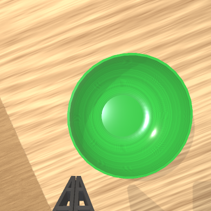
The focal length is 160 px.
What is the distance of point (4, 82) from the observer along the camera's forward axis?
23.1 cm

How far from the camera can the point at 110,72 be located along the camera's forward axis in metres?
0.231

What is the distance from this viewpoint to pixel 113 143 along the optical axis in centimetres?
24.6

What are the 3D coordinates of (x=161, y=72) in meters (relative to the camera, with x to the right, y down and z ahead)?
(0.074, -0.044, 0.226)

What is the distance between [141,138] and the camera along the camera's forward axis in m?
0.251

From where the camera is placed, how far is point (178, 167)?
26.6 centimetres

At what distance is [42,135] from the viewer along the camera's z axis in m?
0.237

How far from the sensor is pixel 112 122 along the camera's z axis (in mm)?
248

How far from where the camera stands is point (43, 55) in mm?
240

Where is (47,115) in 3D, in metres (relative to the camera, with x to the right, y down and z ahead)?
(-0.092, 0.017, 0.239)

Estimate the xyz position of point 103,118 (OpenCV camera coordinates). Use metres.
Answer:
(-0.003, 0.021, 0.247)

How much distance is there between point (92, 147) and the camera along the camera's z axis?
0.226m

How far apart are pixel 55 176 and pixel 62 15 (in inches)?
9.99
